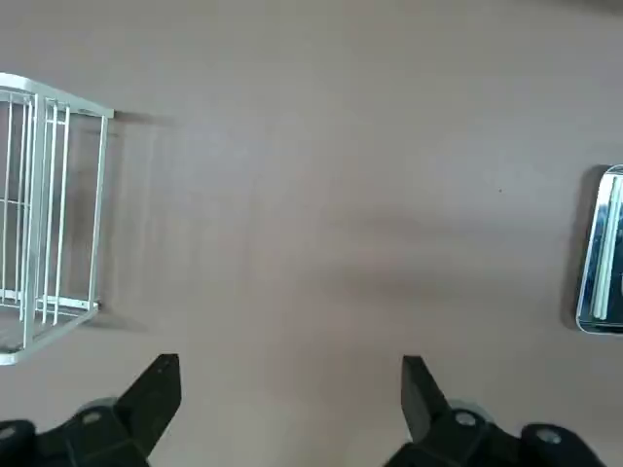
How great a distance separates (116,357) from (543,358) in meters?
0.699

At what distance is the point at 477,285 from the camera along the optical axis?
598 mm

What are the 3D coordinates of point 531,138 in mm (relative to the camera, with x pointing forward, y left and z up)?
(569, -331, 152)

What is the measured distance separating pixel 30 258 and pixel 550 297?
0.739m

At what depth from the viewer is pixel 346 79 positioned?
0.556 m

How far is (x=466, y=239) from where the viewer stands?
58.8 cm

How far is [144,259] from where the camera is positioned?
1.934ft

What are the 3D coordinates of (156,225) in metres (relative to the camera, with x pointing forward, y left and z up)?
(0.582, 0.243, 0.021)

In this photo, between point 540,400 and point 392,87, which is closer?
point 392,87

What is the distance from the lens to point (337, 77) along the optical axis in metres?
0.556

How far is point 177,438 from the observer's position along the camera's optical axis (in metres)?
0.629

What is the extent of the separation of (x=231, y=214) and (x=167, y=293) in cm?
16.2

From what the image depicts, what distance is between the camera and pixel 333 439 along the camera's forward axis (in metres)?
0.630

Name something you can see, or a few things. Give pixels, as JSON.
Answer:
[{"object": "white wire rack", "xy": [44, 253]}]

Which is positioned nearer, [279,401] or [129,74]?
[129,74]

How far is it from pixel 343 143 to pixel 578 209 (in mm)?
382

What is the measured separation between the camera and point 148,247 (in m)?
0.587
